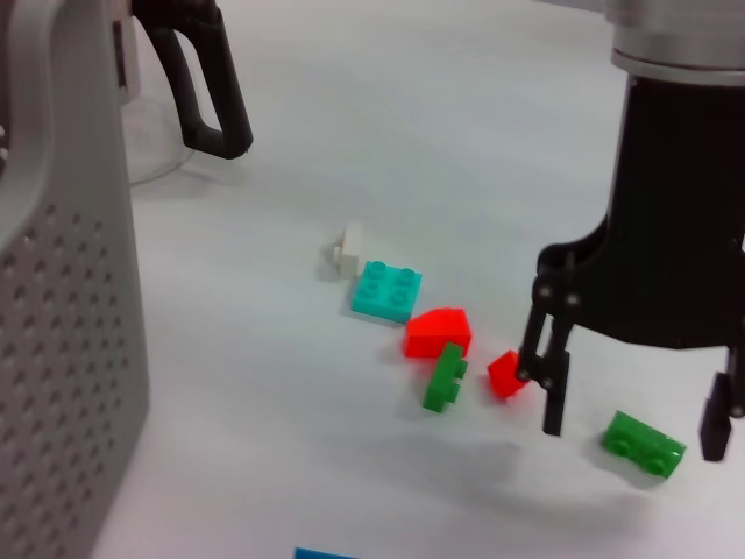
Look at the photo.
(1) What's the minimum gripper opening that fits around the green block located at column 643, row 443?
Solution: 1.7 cm
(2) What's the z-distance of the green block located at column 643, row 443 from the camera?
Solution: 30.6 cm
